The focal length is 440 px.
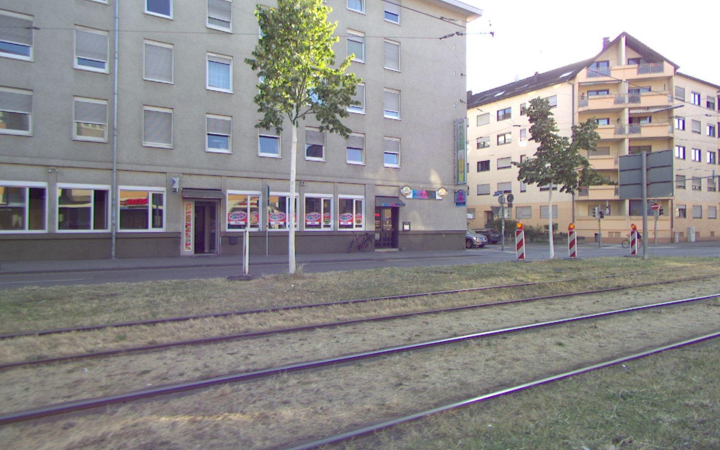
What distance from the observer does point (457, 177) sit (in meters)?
27.7

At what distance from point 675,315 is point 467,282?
4.19m

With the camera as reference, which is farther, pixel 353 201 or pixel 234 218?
pixel 353 201

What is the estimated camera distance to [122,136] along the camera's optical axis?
17.4 metres

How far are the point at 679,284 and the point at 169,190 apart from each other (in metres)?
17.9

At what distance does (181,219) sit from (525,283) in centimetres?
1448

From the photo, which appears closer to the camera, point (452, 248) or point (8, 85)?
point (8, 85)

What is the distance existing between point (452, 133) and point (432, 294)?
20.5 m

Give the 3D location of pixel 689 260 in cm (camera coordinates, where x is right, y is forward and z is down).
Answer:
(1209, 1677, 125)

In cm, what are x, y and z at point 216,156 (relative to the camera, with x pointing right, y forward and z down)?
(-658, 1963, -301)

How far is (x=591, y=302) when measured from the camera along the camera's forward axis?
8.38 metres

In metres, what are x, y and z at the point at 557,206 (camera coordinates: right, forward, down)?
(20.29, 46.07, -1.88)

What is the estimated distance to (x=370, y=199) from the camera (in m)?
24.5

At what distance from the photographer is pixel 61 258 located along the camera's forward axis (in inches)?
644

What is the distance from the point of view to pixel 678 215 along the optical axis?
4464cm

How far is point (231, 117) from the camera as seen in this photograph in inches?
788

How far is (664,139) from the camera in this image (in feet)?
141

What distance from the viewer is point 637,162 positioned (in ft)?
61.8

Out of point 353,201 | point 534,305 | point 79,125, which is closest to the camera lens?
point 534,305

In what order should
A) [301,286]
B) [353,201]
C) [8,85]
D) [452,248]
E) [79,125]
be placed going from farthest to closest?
[452,248], [353,201], [79,125], [8,85], [301,286]

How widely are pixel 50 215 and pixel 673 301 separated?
63.5ft

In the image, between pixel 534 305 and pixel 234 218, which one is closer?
pixel 534 305

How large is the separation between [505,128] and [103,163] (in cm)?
4433
